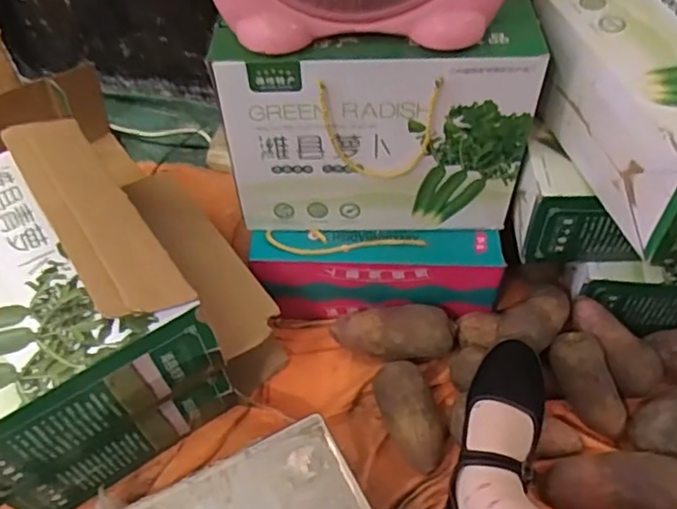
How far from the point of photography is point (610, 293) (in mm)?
813

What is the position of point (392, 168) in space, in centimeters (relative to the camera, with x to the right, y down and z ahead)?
(6.7, -10.6, 76.0)

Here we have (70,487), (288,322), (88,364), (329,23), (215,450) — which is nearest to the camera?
(88,364)

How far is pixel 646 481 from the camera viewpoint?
696mm

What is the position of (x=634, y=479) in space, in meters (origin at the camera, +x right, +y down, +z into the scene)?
(0.336, 0.255, 0.703)

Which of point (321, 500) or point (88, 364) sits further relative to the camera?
point (321, 500)

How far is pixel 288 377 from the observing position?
2.781 ft

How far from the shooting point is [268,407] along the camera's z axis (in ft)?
2.722

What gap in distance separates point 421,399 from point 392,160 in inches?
11.74

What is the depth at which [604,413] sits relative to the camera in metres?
0.776

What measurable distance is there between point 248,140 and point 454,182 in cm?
25.9

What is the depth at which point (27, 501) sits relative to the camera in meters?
0.688

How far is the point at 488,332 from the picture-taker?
84.8 cm

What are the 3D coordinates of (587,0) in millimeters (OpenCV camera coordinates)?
(273, -278, 681)

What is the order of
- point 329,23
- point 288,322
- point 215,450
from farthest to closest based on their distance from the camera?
1. point 288,322
2. point 215,450
3. point 329,23

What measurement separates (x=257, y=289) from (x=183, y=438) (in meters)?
0.217

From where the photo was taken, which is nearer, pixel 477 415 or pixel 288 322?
pixel 477 415

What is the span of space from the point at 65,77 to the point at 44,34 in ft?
0.513

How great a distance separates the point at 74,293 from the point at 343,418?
1.264ft

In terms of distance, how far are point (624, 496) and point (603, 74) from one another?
1.516 ft

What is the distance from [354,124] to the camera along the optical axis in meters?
0.715

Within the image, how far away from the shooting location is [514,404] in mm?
692

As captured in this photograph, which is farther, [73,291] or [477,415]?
[477,415]
